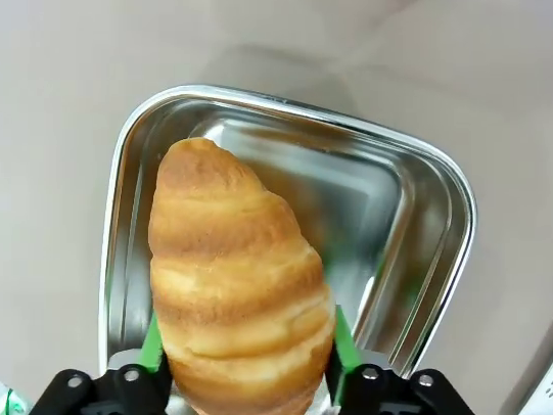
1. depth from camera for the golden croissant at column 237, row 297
98 mm
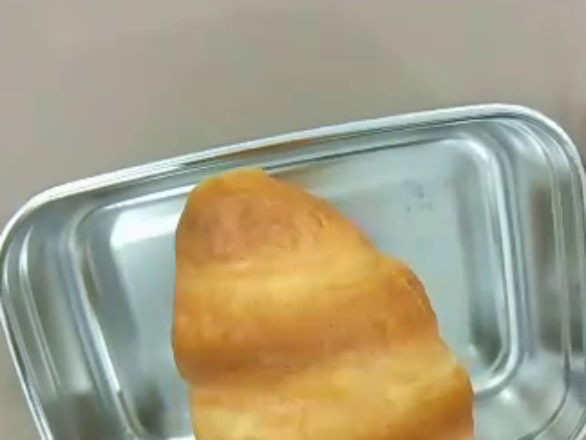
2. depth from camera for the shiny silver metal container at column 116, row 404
243 mm
